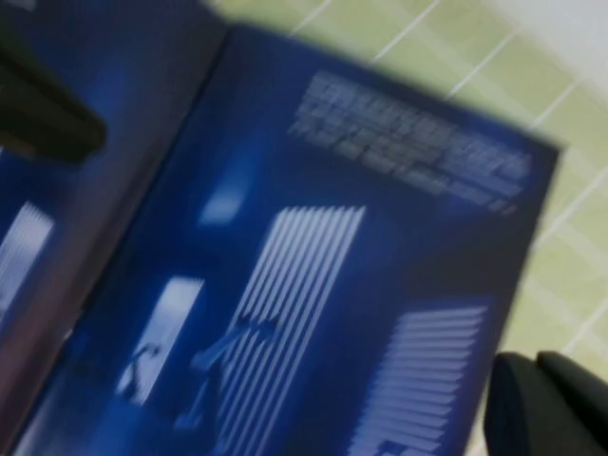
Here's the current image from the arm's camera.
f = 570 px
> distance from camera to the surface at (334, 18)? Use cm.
~35 centimeters
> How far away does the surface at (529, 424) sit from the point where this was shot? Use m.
~0.09 meters
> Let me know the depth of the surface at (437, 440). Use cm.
~28 centimeters
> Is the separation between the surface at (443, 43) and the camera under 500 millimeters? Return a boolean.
true
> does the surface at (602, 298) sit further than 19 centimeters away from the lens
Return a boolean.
true
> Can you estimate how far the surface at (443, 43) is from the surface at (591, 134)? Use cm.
~10 centimeters
